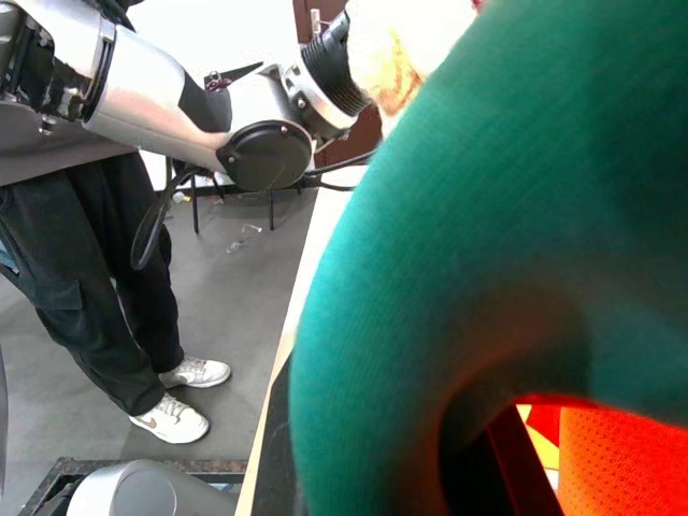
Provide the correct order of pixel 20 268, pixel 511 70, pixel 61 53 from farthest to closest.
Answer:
pixel 20 268 > pixel 61 53 > pixel 511 70

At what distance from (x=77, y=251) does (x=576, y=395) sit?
966 millimetres

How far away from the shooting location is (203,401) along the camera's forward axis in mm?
1210

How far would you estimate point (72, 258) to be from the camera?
0.84m

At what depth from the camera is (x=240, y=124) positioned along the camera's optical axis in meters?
0.29

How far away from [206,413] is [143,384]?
0.21 metres

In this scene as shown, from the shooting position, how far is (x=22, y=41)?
222 mm

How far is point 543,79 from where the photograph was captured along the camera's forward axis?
0.04 meters

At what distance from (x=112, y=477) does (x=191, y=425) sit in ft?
2.86

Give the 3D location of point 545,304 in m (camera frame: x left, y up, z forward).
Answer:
(-0.028, -0.006, 0.056)

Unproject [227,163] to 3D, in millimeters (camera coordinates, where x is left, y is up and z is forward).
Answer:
(78, 66, 296)

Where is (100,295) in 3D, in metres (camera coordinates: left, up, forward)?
(0.510, -0.081, 0.900)

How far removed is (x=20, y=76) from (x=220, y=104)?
0.360ft

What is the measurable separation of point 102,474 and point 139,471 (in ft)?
0.09

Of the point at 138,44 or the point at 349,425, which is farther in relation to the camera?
the point at 138,44

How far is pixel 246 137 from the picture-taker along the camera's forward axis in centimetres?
28.8

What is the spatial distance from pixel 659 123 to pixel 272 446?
6.5cm

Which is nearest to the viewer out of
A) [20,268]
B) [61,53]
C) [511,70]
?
[511,70]

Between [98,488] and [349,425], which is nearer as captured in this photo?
[349,425]

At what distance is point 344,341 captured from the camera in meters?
0.05

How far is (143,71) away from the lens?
257 millimetres

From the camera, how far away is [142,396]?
1072mm

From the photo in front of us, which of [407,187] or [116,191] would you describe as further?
[116,191]
